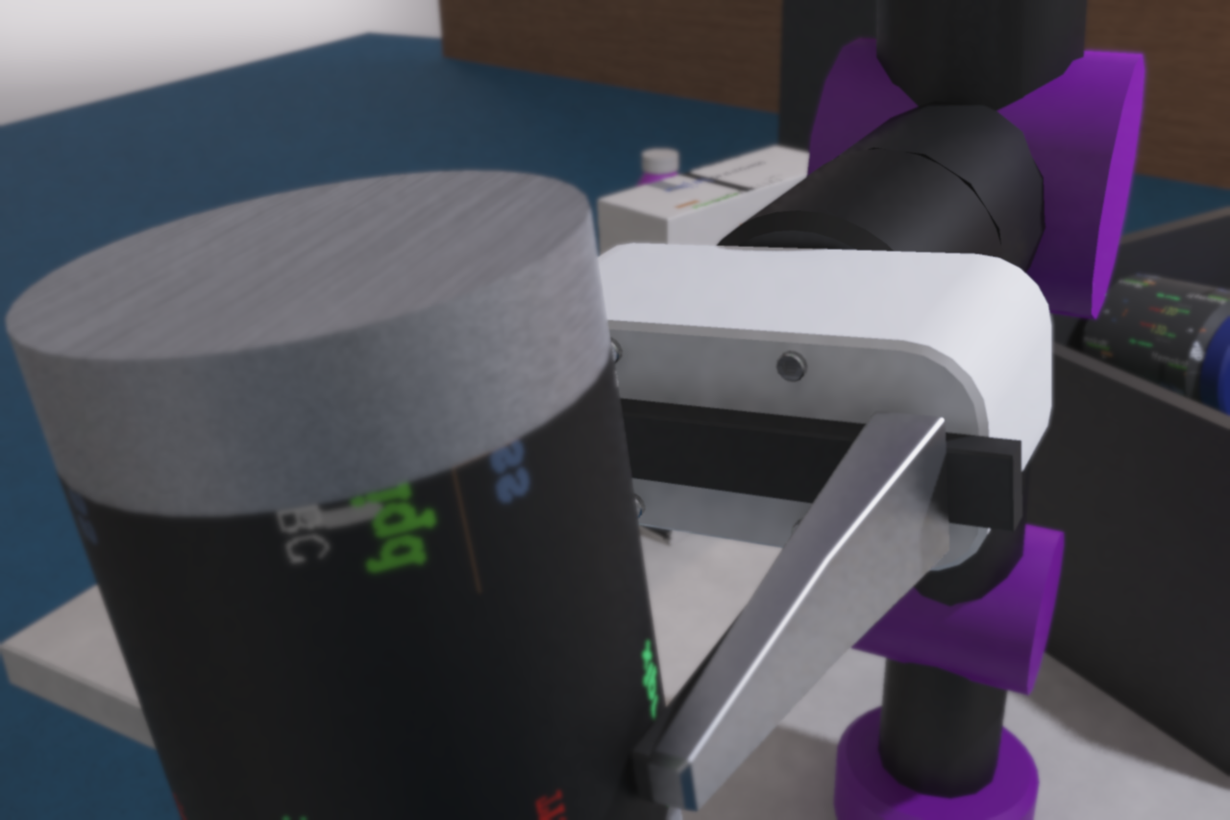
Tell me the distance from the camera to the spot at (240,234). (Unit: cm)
14.0 cm
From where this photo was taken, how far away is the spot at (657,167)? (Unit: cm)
105.4 cm
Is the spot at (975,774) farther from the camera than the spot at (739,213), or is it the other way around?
the spot at (739,213)
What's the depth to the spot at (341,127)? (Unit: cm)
478.6 cm
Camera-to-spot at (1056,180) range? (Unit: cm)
30.0 cm
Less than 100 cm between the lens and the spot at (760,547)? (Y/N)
Y
